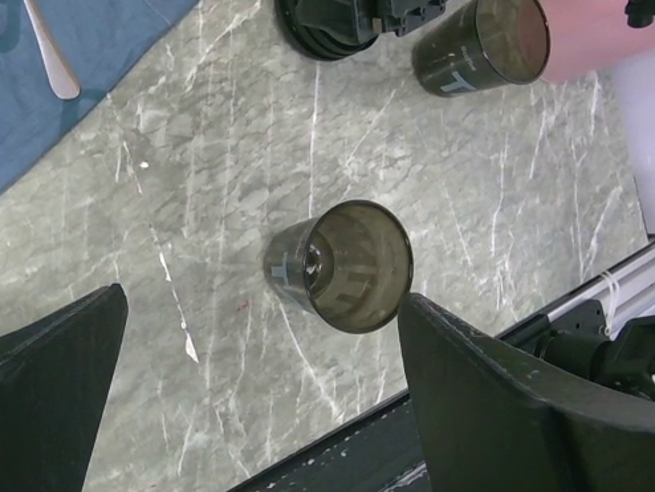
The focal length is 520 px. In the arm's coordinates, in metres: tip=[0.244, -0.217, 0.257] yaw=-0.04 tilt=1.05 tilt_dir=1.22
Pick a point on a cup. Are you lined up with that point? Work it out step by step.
Cup: pixel (492, 44)
Where the gripper would land, going straight down: (112, 291)
Error right in the image ≈ 0.270 m
Error up in the image ≈ 0.202 m
Image right, in the arm's axes = (cos(yaw), sin(yaw)) = (cos(-0.04), sin(-0.04)) = (0.999, -0.040)
Image up, in the arm's axes = (-sin(yaw), cos(yaw)) = (0.040, 0.999)
Move = error right × image right + error up × image up = 0.270 × (0.999, -0.040) + 0.202 × (0.040, 0.999) = (0.278, 0.191) m
New position = tip + move = (0.244, -0.217) + (0.278, 0.191) = (0.522, -0.026) m
Distance to move = √(0.278² + 0.191²) = 0.337 m
Lined up (within 0.02 m)? 0.337 ≥ 0.02, so no
